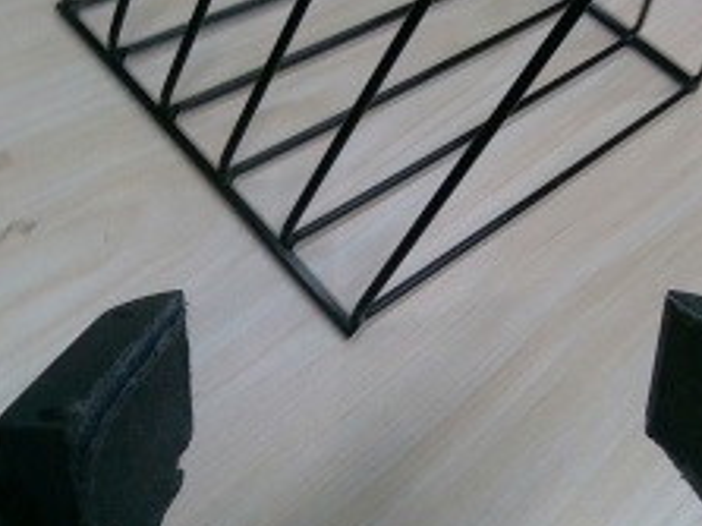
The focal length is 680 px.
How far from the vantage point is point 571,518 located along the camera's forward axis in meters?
0.176

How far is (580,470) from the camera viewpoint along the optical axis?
0.184m

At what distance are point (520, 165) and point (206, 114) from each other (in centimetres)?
11.1

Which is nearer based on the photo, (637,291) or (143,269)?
(143,269)

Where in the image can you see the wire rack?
[388,89]

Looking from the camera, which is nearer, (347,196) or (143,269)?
(143,269)

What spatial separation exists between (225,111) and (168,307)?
15.6cm

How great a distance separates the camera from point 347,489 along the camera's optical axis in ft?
0.560

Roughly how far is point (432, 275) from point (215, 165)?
0.078 metres

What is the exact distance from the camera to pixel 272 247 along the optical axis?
20.4 centimetres

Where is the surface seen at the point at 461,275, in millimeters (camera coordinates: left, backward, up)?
(-35, -213, -4)

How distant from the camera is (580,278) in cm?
22.0

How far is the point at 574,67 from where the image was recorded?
10.97 inches

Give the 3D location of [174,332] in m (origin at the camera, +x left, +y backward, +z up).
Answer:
(0.023, -0.090, -0.009)

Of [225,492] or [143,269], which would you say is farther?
[143,269]

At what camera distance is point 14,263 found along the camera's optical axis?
19.0 centimetres

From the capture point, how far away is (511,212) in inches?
9.00

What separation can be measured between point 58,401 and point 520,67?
0.245m
